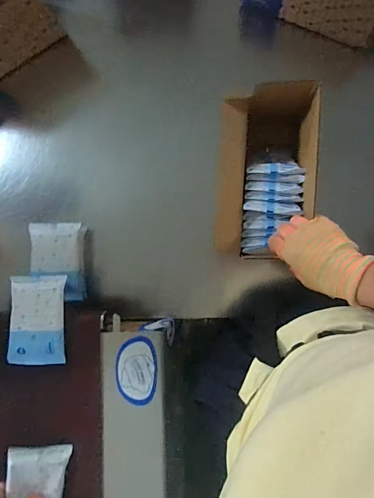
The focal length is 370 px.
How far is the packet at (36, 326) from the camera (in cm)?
57.1
